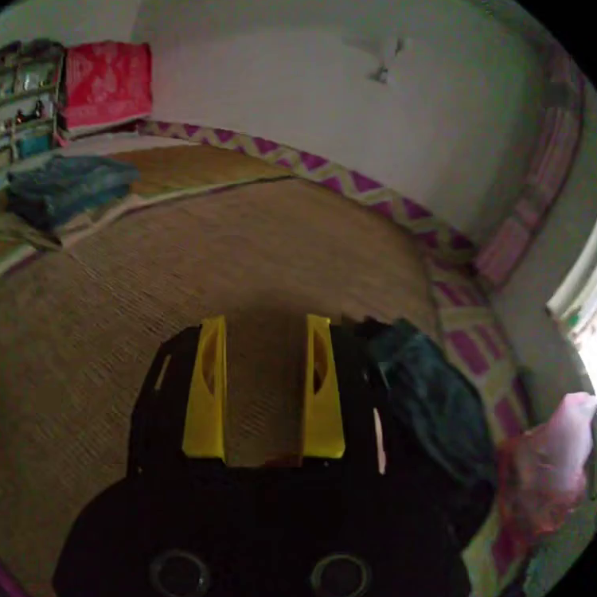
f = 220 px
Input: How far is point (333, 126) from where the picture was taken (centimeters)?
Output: About 200.1 cm.
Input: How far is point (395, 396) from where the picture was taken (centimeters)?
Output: About 39.9 cm.
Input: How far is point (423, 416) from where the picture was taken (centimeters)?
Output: About 38.6 cm.
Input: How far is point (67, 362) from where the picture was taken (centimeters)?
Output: About 24.7 cm.
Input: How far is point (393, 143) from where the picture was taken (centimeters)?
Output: About 190.8 cm.
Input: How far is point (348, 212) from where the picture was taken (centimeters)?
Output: About 155.4 cm.
